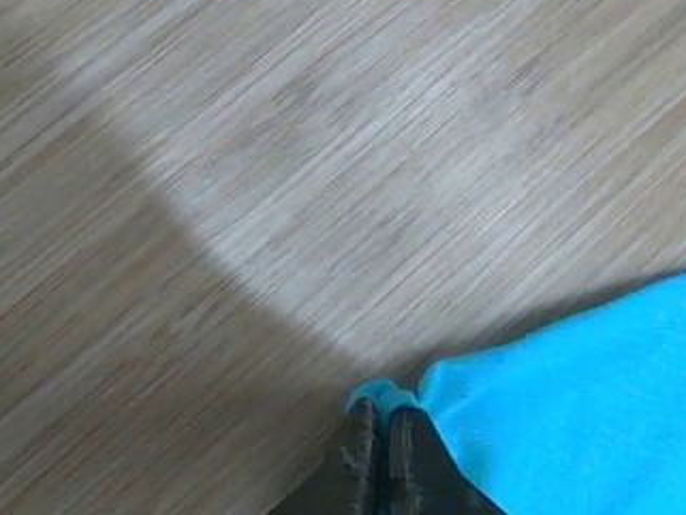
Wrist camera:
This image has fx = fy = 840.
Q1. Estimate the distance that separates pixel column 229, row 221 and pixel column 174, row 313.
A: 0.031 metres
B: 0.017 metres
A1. B

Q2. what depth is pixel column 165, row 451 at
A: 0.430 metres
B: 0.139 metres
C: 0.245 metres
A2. B

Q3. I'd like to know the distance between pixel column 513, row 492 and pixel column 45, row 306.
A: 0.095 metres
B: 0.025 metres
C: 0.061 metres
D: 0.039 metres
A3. A

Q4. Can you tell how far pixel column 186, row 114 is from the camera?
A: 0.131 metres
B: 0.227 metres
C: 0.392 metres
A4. A

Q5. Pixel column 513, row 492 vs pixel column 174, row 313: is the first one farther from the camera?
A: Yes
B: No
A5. A

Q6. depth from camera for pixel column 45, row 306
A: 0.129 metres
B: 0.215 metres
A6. A

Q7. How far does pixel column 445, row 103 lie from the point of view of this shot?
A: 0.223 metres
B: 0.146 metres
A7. B

